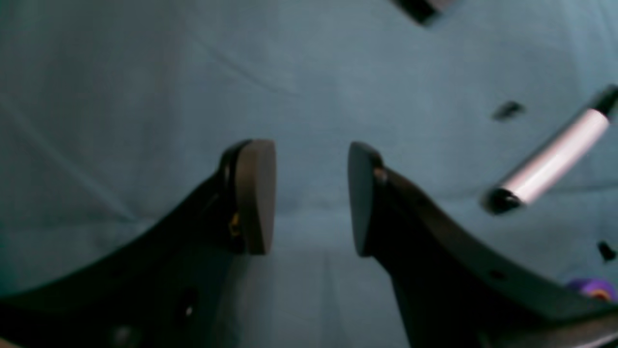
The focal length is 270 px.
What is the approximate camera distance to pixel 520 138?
201 millimetres

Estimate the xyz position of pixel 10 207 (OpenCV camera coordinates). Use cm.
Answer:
(-19.8, 2.2, 17.2)

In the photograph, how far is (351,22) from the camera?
0.208 meters

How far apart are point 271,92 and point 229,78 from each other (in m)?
0.033

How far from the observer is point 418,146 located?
0.195 metres

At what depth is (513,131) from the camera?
0.202m

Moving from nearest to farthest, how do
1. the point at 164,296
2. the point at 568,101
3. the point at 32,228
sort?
1. the point at 164,296
2. the point at 32,228
3. the point at 568,101

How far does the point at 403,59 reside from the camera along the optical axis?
0.675 ft

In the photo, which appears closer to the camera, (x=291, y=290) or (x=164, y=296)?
(x=164, y=296)

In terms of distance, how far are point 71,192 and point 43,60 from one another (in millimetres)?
101

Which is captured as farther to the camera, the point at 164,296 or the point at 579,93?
the point at 579,93

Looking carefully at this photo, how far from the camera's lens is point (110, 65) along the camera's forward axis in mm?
191

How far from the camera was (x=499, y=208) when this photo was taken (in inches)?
7.52

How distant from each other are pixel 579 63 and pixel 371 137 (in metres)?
0.189

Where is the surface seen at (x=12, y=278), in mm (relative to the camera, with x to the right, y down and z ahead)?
(-190, 66, 165)

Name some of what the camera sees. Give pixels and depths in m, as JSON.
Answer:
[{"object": "marker", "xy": [551, 159], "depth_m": 0.191}]

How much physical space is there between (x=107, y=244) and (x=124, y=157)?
5.8cm

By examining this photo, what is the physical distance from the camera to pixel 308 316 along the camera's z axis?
0.172m
